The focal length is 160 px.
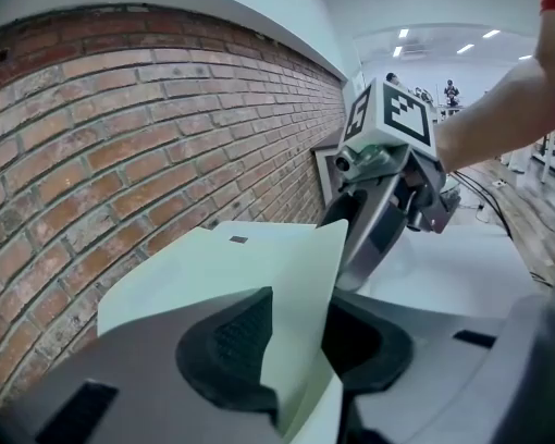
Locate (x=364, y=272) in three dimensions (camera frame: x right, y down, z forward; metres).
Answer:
(0.064, 0.039, 0.111)

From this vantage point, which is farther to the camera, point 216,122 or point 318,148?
point 318,148

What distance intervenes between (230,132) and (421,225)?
595 millimetres

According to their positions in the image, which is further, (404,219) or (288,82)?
(288,82)

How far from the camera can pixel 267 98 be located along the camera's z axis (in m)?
0.657

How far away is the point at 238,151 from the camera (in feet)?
1.846

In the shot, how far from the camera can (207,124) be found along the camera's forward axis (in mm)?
447

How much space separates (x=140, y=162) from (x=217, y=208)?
0.253m

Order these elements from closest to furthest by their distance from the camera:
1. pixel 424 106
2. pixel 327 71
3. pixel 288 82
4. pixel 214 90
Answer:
pixel 424 106, pixel 214 90, pixel 288 82, pixel 327 71

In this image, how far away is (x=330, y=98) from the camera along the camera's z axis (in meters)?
1.434

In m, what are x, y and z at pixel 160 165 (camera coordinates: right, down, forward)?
(-0.298, -0.136, 0.358)

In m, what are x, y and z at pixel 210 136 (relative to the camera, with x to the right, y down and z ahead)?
(-0.216, -0.266, 0.464)

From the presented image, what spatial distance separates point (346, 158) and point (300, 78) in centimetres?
120.0

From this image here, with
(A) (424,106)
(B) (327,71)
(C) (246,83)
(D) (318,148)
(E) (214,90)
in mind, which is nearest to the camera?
(A) (424,106)

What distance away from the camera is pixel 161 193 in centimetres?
36.9

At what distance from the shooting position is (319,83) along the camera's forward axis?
118.6 centimetres

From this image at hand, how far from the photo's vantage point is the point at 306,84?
3.196 feet

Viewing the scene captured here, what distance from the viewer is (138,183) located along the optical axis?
32.1cm

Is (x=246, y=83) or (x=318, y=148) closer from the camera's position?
(x=246, y=83)

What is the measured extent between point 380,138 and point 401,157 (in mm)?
23

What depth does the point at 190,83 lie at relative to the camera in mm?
372

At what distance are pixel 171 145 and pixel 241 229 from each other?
293 millimetres

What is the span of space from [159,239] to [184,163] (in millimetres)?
213
